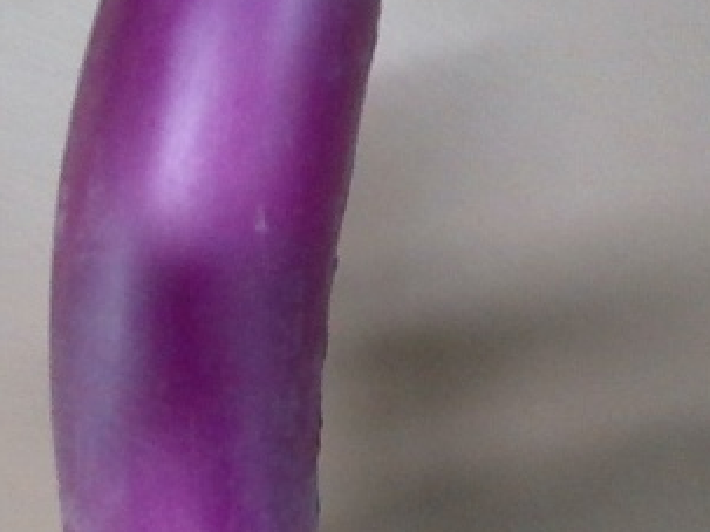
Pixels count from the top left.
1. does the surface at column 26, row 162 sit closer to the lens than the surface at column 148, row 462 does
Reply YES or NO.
NO.
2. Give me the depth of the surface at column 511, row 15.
About 0.273 meters.
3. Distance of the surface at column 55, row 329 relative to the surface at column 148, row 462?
About 0.022 meters.
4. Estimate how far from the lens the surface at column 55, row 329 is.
About 0.116 meters.
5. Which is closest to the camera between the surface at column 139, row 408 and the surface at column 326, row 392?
The surface at column 139, row 408.
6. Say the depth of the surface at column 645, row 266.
About 0.280 meters.
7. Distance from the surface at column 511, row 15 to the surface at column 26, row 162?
About 0.148 meters.
